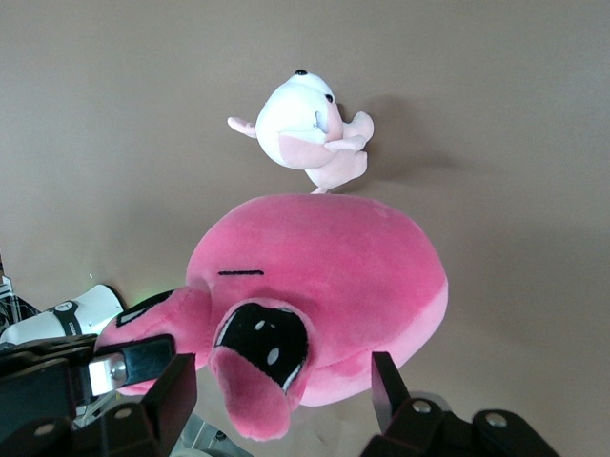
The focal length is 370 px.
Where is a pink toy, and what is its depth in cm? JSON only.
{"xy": [306, 283], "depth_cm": 18.7}
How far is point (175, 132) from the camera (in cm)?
72.5
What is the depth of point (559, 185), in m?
0.43
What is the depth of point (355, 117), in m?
0.51
